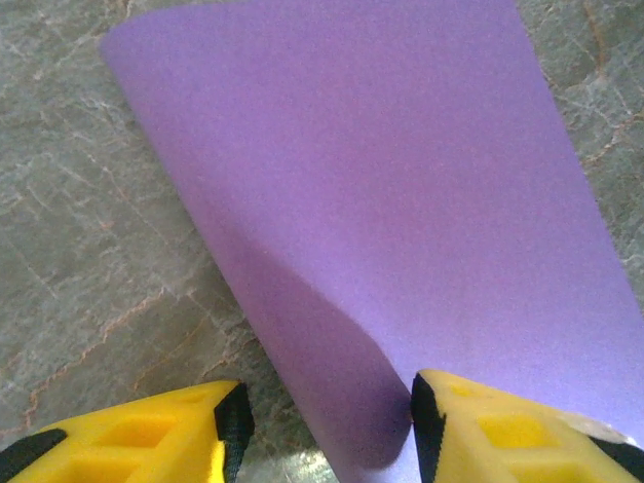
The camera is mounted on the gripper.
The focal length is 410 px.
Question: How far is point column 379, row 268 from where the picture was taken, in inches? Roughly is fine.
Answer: 4 inches

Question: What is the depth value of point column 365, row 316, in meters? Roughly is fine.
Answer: 0.09 meters

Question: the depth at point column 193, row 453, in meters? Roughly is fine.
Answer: 0.07 meters

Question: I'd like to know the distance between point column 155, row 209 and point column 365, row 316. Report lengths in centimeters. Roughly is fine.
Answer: 5 centimeters

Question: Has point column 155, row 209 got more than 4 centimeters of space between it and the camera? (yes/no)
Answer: yes

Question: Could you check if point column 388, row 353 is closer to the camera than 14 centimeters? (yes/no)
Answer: yes

